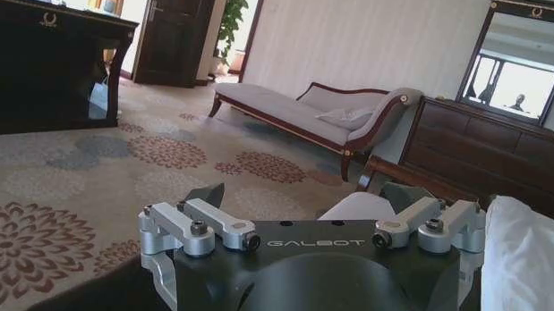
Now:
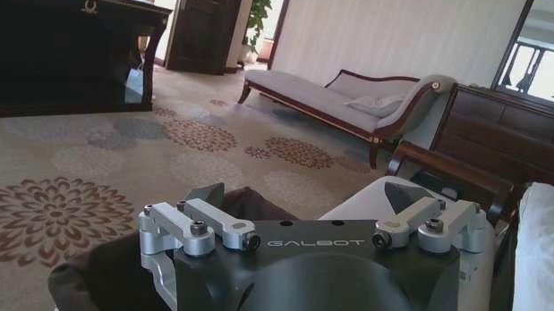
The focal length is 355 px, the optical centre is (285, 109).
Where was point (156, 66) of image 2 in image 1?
[123, 79]
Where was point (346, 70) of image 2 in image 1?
[317, 82]
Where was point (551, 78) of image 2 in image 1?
[510, 89]
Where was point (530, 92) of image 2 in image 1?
[491, 103]
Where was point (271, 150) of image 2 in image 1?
[242, 165]
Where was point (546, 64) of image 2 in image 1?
[506, 75]
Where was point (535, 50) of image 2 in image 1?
[496, 62]
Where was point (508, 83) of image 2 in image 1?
[472, 95]
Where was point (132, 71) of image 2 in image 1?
[97, 85]
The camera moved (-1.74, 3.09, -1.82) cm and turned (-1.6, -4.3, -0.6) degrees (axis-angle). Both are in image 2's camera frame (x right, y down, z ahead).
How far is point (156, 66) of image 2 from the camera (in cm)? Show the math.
In image 1: (123, 79)
Lens distortion: small
Corrected for the turn = (123, 79) rotated by (1.6, 4.3, 0.6) degrees = (154, 69)
Shift in y = 69 - 66 = 3 px, too small to triangulate
Estimated depth: about 415.1 cm
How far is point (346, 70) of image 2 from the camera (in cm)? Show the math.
In image 1: (317, 82)
Lens distortion: small
Corrected for the turn = (317, 82) rotated by (1.6, 4.3, 0.6) degrees = (345, 72)
Shift in y = 72 - 70 = 2 px, too small to triangulate
Estimated depth: about 377.6 cm
